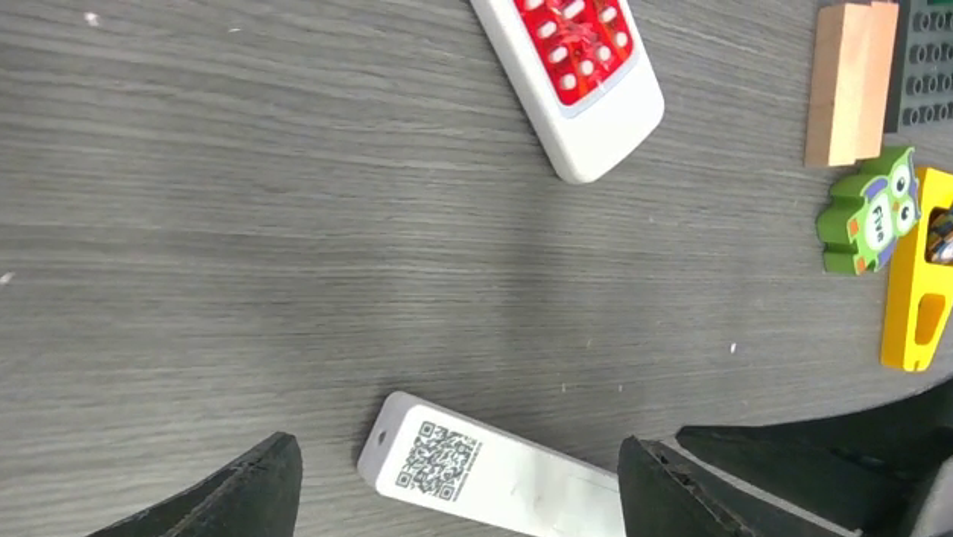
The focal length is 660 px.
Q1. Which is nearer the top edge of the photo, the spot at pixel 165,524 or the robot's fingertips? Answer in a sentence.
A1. The robot's fingertips are closer to the top edge than the spot at pixel 165,524.

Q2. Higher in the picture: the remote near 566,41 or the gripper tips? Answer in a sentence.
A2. In the picture, the remote near 566,41 appears higher than the gripper tips.

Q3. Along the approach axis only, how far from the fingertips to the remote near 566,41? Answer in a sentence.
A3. Along the gripper's pointing direction, the remote near 566,41 lies ahead of the fingertips by 0.154 m.

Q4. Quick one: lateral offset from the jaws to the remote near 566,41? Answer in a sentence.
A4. The side-to-side move that centers the gripper on the remote near 566,41 is 0.033 m to the right.

